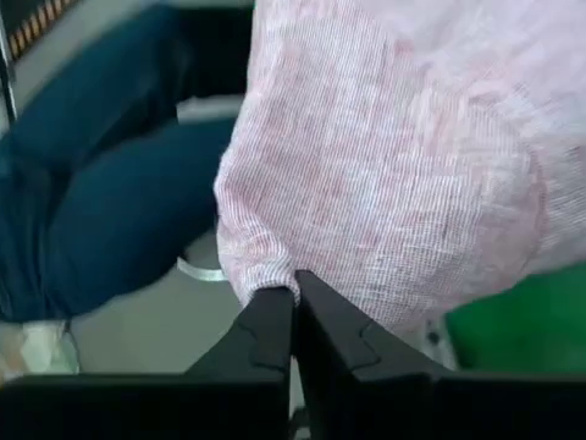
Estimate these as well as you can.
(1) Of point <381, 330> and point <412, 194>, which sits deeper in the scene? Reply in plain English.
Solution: Point <412, 194>, it's more distant.
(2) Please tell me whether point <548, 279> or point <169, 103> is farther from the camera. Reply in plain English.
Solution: Point <169, 103>, it's more distant.
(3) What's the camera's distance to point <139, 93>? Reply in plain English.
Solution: Close to 60.0 cm.
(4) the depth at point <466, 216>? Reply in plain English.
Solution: Around 15.3 cm.
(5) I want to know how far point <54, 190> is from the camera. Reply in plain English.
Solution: It's 61.5 cm away.
